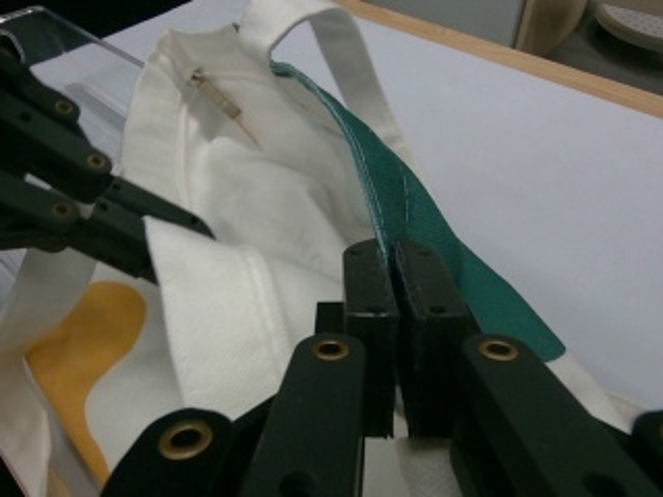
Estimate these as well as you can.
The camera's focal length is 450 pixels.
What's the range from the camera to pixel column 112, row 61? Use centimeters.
50.2
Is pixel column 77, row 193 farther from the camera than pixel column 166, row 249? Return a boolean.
true
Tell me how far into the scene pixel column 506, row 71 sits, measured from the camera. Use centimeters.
45.1
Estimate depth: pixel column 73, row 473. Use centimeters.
22.5
